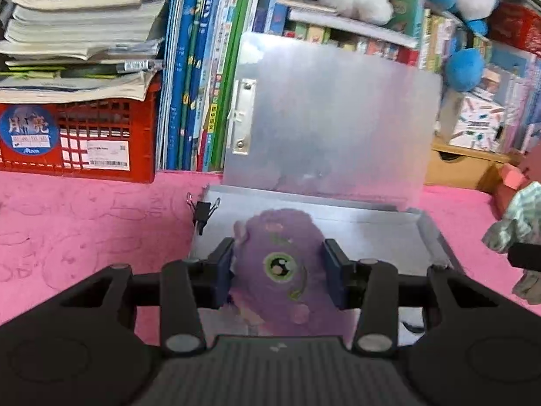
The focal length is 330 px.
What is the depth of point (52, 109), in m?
0.341
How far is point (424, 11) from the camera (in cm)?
46.2
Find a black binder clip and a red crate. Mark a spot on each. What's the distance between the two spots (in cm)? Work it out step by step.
Black binder clip: at (204, 209), depth ≈ 33.8 cm
Red crate: at (126, 123), depth ≈ 37.5 cm
Gap in the image plane ≈ 15.1 cm
Depth gap = 37.5 − 33.8 = 3.7 cm
Total distance = √(gap in the image plane² + depth gap²) = √(15.1² + 3.7²) = 15.5 cm
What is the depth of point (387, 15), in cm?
43.2
